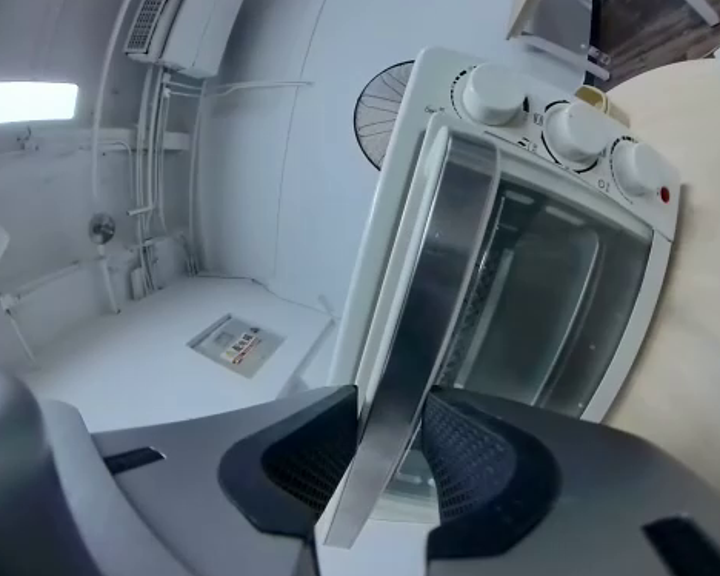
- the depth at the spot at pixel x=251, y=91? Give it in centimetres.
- Its depth is about 143.3 centimetres.
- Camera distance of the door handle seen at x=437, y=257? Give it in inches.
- I'd say 3.4 inches.
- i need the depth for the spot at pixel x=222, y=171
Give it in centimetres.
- I'd say 176.6 centimetres.
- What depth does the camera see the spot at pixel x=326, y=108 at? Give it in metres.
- Roughly 1.364 metres from the viewpoint.
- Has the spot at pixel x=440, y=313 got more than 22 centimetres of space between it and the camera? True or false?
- false
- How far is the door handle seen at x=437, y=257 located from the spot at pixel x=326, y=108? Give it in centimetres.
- Best guess: 179.6 centimetres.
